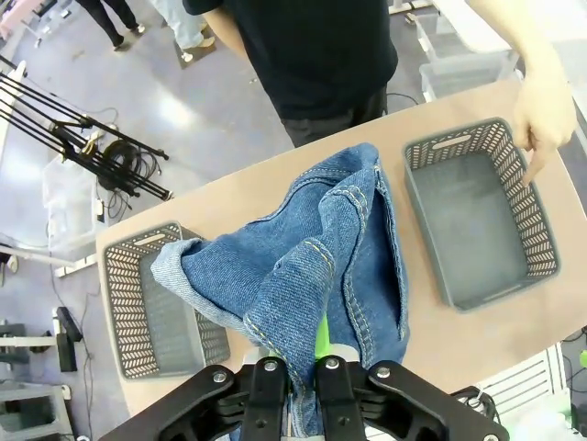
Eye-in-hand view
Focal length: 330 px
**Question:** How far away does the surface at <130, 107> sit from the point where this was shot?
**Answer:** It's roughly 212.2 cm from the lens.

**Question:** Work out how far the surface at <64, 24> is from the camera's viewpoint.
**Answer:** About 293.9 cm.

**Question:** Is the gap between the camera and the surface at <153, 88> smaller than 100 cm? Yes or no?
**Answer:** No

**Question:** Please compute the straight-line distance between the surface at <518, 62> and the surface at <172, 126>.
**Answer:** Roughly 219.7 cm.

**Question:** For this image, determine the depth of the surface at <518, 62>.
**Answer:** The camera is 148.4 cm from the surface at <518, 62>.

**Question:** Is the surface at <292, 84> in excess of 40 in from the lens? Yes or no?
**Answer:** No

